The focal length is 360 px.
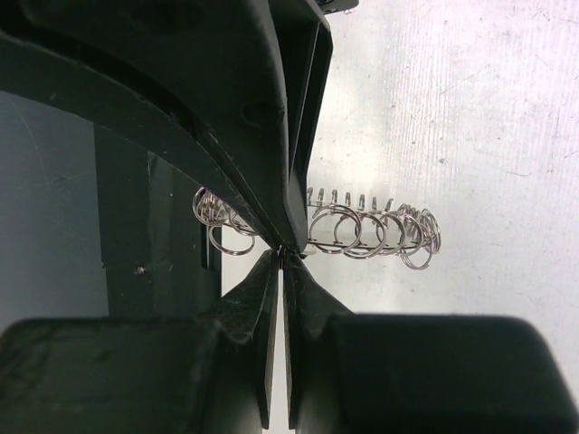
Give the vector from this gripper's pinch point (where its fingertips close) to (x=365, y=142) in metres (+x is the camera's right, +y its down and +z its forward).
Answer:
(0.080, -0.091, 0.200)

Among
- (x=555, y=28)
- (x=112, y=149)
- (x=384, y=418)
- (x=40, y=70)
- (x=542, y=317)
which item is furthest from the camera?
(x=112, y=149)

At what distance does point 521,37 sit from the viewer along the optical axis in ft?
1.006

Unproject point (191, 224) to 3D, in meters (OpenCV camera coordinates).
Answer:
(-0.110, 0.010, 0.406)

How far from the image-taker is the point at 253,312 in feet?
0.273

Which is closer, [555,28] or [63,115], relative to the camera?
[555,28]

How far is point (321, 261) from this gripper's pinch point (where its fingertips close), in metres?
0.234

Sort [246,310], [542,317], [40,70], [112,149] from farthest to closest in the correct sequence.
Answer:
1. [112,149]
2. [542,317]
3. [246,310]
4. [40,70]

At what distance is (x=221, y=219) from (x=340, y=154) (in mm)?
205

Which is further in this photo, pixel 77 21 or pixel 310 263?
pixel 310 263

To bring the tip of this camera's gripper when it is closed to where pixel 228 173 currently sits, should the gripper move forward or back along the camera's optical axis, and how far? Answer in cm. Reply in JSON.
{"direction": "back", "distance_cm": 5.7}

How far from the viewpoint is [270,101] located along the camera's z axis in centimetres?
6.9

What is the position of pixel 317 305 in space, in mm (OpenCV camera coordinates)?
(7, 22, 88)

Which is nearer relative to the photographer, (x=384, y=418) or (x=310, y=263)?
(x=384, y=418)

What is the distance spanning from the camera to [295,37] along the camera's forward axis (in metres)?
0.101

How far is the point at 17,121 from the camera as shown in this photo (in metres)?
0.435

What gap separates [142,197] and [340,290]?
0.816ft

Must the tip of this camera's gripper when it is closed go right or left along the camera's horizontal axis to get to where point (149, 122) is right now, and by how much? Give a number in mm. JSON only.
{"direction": "left", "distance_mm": 25}

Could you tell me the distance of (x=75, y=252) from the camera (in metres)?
0.447

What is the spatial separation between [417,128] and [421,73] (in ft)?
0.165

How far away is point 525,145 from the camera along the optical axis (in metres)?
0.319

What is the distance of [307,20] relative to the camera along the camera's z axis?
0.323 ft

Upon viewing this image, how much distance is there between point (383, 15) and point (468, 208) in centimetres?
19.8

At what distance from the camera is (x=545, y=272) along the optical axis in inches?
13.08

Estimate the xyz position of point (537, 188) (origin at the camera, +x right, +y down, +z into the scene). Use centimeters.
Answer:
(22.9, -2.5, 32.2)

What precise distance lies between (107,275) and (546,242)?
48.2cm

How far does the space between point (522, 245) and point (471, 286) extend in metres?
0.060
